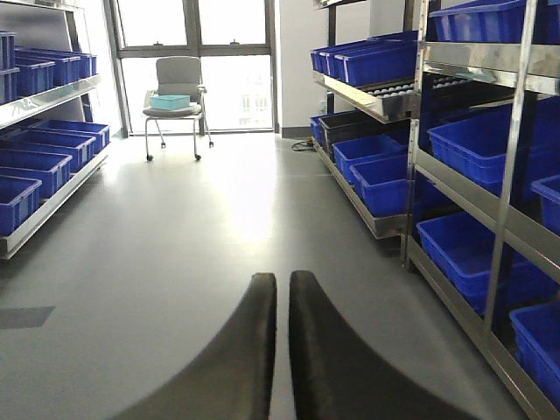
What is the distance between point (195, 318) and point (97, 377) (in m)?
0.395

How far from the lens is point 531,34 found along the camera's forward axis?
994 mm

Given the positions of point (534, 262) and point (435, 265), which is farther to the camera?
point (435, 265)

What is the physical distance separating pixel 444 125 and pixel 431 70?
0.205 meters

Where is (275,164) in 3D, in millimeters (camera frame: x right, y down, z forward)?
(-50, -271, 3633)

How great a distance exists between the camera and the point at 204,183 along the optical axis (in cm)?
323.9

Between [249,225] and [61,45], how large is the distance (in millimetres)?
2279

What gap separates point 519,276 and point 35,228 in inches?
85.78

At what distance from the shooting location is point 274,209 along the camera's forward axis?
8.882ft

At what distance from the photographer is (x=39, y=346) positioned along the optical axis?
1.555m

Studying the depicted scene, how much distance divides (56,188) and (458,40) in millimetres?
2200

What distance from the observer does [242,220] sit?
8.419 ft

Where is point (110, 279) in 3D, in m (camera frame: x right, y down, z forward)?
(-0.777, 0.376, 1.982)

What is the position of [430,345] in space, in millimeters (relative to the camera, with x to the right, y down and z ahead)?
(505, 503, 1480)

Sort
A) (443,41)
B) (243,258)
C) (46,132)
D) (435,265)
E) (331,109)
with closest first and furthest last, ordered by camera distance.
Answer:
(443,41) → (435,265) → (243,258) → (46,132) → (331,109)

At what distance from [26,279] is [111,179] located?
1.486m

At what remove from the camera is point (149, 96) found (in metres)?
4.226

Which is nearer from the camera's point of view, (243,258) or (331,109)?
(243,258)

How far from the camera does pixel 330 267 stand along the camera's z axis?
200.6cm

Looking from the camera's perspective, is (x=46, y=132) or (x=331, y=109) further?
(x=331, y=109)

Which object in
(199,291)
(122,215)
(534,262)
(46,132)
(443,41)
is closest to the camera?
(534,262)

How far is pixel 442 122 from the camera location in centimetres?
174.9

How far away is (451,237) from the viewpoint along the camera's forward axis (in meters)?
1.708
